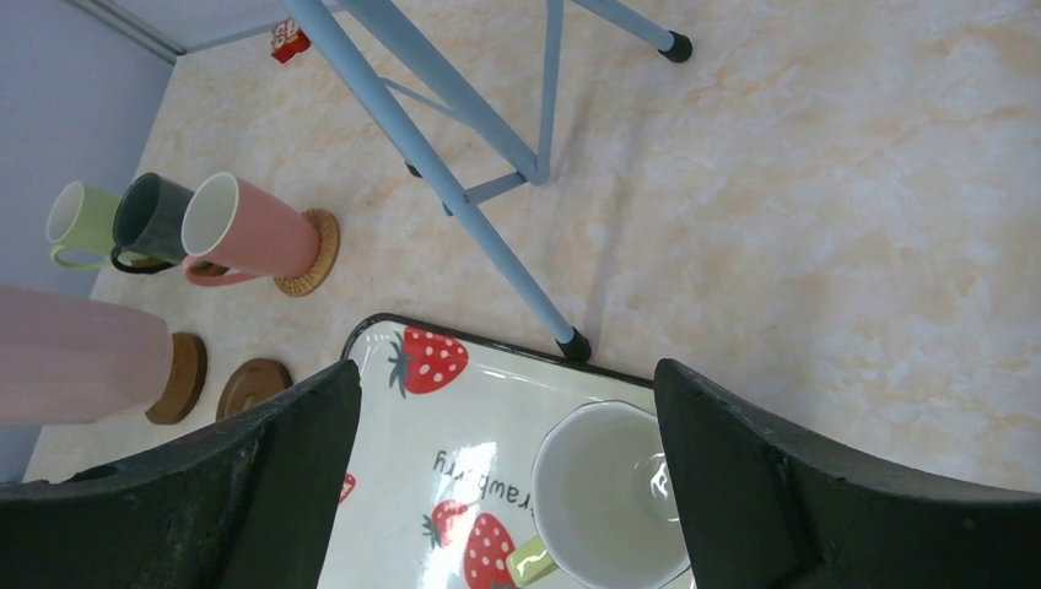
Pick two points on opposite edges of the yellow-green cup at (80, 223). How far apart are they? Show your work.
True size ≈ 10.9 cm
Endpoints: (75, 269), (86, 185)
Size in the image = sqrt((86 - 75)^2 + (269 - 185)^2) = 85 px
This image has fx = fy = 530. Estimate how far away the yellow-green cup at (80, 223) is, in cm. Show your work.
Depth = focal length * true size / size in the image = 530 * 10.9 / 85 = 68.0 cm
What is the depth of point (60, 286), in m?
0.800
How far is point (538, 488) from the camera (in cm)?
25.5
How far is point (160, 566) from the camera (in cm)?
6.3
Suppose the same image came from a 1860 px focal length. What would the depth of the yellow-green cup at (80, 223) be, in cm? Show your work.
Depth = focal length * true size / size in the image = 1860 * 10.9 / 85 = 238.5 cm
